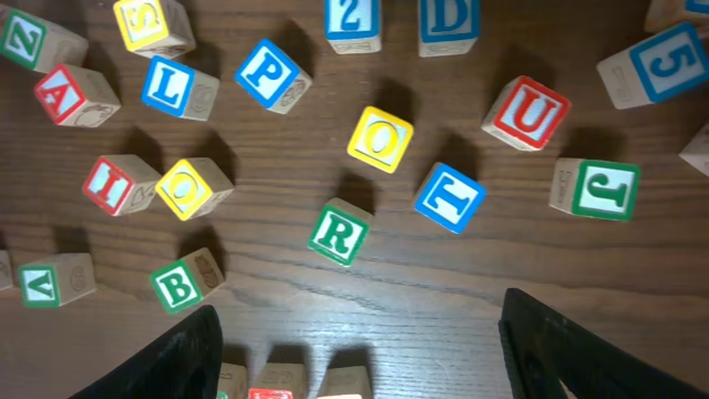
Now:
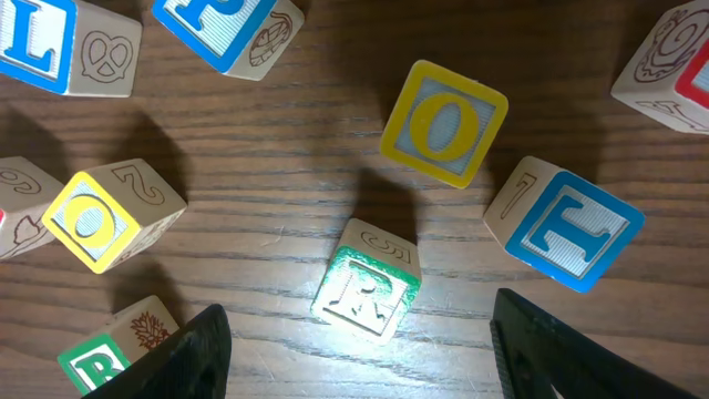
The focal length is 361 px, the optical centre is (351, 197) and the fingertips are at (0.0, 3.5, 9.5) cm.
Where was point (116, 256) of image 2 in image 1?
[195, 210]
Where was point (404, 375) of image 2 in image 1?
[366, 305]
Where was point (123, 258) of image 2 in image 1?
[198, 214]
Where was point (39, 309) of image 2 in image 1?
[129, 257]
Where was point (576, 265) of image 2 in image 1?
[453, 217]
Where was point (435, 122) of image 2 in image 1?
[376, 137]
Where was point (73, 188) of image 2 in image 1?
[177, 169]
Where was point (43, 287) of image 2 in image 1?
[134, 241]
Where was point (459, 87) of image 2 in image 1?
[388, 120]
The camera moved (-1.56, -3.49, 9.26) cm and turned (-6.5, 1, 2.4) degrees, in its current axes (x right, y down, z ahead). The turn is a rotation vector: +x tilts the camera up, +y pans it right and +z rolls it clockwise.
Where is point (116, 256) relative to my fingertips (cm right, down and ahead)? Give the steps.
In image 1: (195, 210)
Lens distortion: small
Without the rotation = (195, 210) rotated by (6.5, -1, -2.4) degrees = (187, 176)
Shift in y = 176 - 256 = -80 px
Pixels from centre = 176 - 197 = -21 px
Depth = (focal length × move down - pixels from centre × move ahead) / shift = (361 × (-3.49) - (-21) × 9.26) / (-80) = (-1259.89 - (-194.46)) / (-80) = -1065.43 / (-80) = 13.3 cm
Right of the camera = (x - centre x) × depth / focal length = (116 - 351) × 13.3 / 361 = -8.7 cm
Down from the camera = (y - centre y) × depth / focal length = (256 - 197) × 13.3 / 361 = 2.2 cm
Offset = (right, down, depth) - fingertips = (-8.7, 2.2, 13.3) - (0.0, 3.5, 9.5) = (-8.7, -1.3, 3.8) cm
Between the fingers? no
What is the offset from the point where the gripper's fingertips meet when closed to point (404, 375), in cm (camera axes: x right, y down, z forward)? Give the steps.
In image 1: (366, 305)
Lens distortion: small
Without the rotation = (366, 305) rotated by (6.5, -1, -2.4) degrees = (363, 261)
Shift in y = 261 - 375 = -114 px
Pixels from centre = 261 - 197 = 64 px
Depth = (focal length × move down - pixels from centre × move ahead) / shift = (361 × (-3.49) - 64 × 9.26) / (-114) = (-1259.89 - 592.64) / (-114) = -1852.53 / (-114) = 16.3 cm
Right of the camera = (x - centre x) × depth / focal length = (404 - 351) × 16.3 / 361 = 2.4 cm
Down from the camera = (y - centre y) × depth / focal length = (375 - 197) × 16.3 / 361 = 8.0 cm
Offset = (right, down, depth) - fingertips = (2.4, 8.0, 16.3) - (0.0, 3.5, 9.5) = (2.4, 4.5, 6.8) cm
Between the fingers? no
